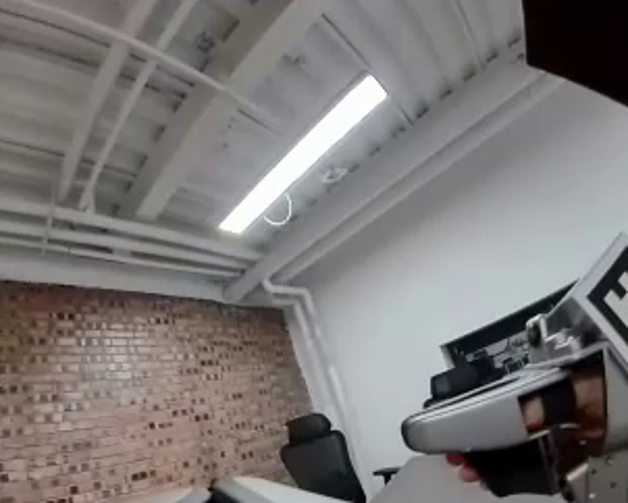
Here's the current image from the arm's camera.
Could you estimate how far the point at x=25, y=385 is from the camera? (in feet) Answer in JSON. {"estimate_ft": 3.5}
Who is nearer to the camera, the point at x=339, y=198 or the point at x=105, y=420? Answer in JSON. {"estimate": "point at x=105, y=420"}
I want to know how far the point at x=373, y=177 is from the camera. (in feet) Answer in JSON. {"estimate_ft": 7.6}
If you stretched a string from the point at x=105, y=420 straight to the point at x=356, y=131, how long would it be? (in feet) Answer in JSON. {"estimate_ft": 8.5}
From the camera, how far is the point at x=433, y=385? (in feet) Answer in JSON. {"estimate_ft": 7.0}
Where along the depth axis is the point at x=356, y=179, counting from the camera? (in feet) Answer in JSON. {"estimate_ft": 7.8}
